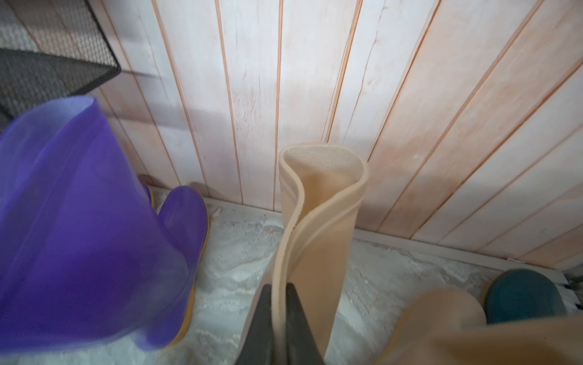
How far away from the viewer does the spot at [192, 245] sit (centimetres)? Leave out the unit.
31.8
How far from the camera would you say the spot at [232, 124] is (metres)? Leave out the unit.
0.323
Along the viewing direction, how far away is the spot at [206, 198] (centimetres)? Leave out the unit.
45.1
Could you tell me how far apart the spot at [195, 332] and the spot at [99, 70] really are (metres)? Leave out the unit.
0.329
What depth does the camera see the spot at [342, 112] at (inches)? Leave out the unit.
10.7
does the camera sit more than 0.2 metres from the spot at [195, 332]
Yep
